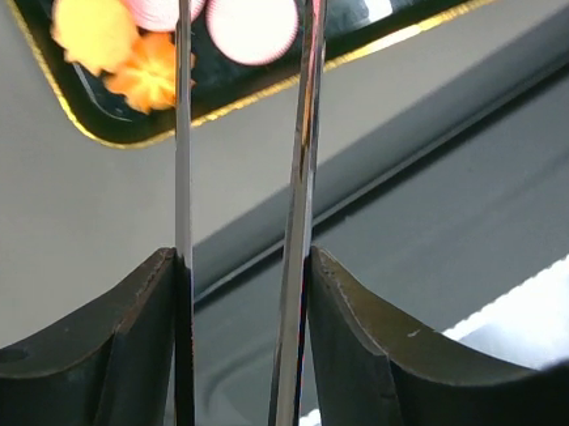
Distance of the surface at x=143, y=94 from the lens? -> Approximately 0.254 meters.
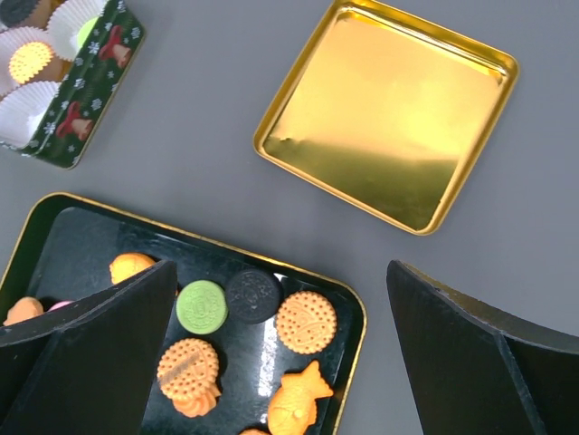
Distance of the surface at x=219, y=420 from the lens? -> Approximately 0.287 meters.
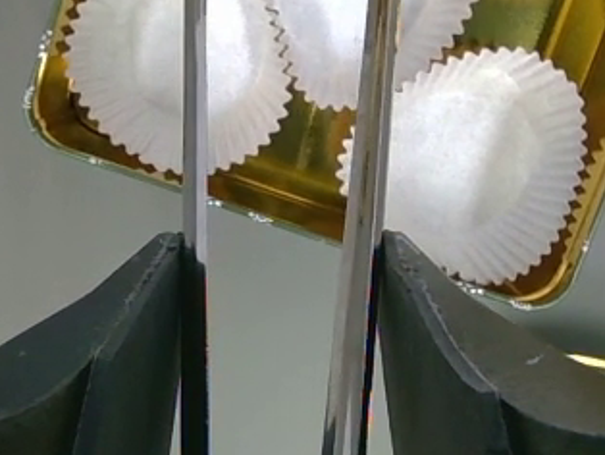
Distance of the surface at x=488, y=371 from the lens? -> Approximately 0.084 meters.
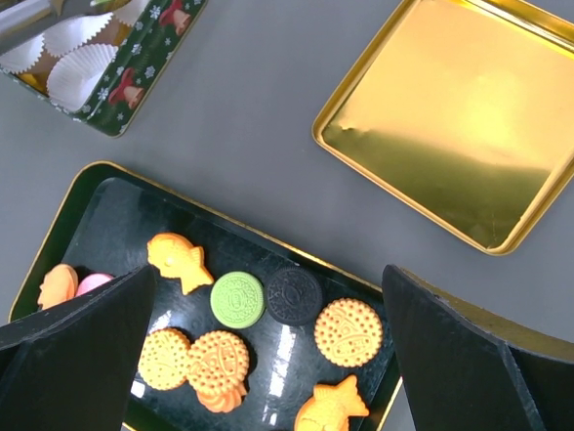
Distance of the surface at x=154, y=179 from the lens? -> Approximately 0.346 meters.
